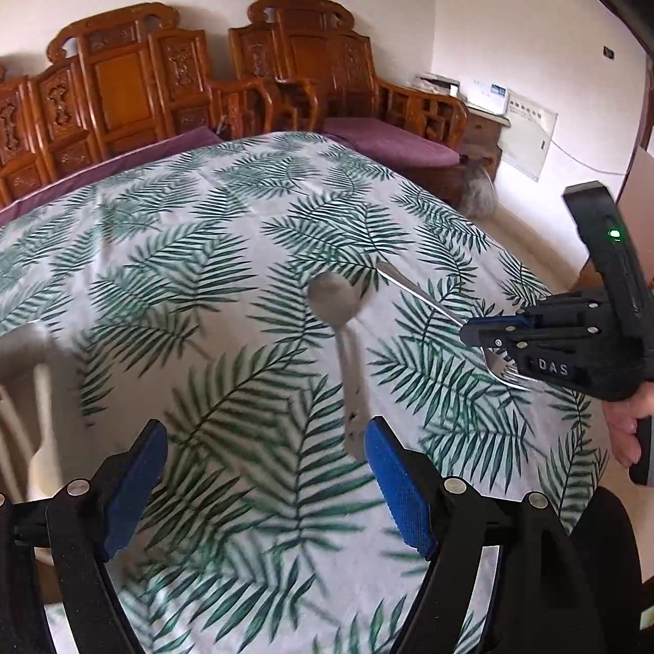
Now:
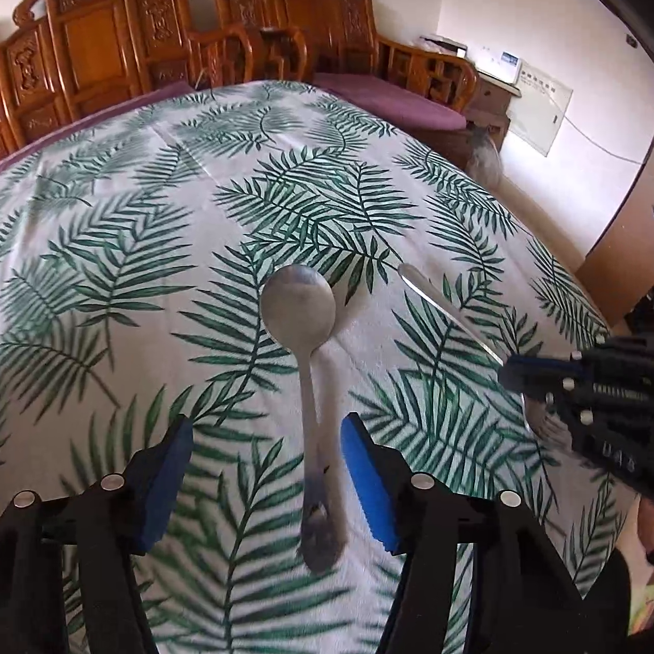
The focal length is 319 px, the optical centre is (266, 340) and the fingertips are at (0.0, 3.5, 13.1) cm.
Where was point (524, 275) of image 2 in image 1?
[494, 278]
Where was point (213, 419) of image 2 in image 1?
[281, 364]
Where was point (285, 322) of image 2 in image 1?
[323, 308]
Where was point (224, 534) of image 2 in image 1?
[293, 436]
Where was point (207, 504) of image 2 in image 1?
[280, 417]
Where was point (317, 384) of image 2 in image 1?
[346, 343]
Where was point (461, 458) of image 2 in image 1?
[448, 390]
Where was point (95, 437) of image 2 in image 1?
[194, 382]
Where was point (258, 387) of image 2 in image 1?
[308, 346]
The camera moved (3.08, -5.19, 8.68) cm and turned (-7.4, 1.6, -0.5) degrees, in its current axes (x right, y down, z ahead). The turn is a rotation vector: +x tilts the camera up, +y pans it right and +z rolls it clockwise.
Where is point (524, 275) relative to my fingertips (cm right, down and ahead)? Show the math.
Match in image 1: (494, 278)
Lens distortion: large, but it has little effect on this depth
Without the rotation = (494, 278) rotated by (7.4, -1.6, 0.5) degrees = (489, 238)
Parallax in y = 238 - 275 = -37 px
Pixels from centre = 238 - 340 = -102 px
Depth = (focal length × move down - pixels from centre × move ahead) / parallax = (319 × (-5.19) - (-102) × 8.68) / (-37) = (-1655.61 - (-885.36)) / (-37) = -770.25 / (-37) = 20.8 cm
Right of the camera ≈ 22.7 cm
Down from the camera ≈ -5.7 cm
Offset = (right, down, depth) - fingertips = (22.7, -5.7, 20.8) - (0.0, 3.5, 13.1) = (22.7, -9.2, 7.7) cm
Would the fingertips close on that exact spot? no
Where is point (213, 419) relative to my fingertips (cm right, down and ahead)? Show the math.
Match in image 1: (281, 364)
Lens distortion: small
Without the rotation = (281, 364) rotated by (7.4, -1.6, 0.5) degrees = (272, 323)
Parallax in y = 323 - 419 = -96 px
Pixels from centre = 323 - 340 = -17 px
Depth = (focal length × move down - pixels from centre × move ahead) / parallax = (319 × (-5.19) - (-17) × 8.68) / (-96) = (-1655.61 - (-147.56)) / (-96) = -1508.05 / (-96) = 15.7 cm
Right of the camera = (x - centre x) × depth / focal length = (213 - 266) × 15.7 / 319 = -2.6 cm
Down from the camera = (y - centre y) × depth / focal length = (419 - 340) × 15.7 / 319 = 3.9 cm
Offset = (right, down, depth) - fingertips = (-2.6, 3.9, 15.7) - (0.0, 3.5, 13.1) = (-2.6, 0.4, 2.6) cm
Would the fingertips close on that exact spot? no
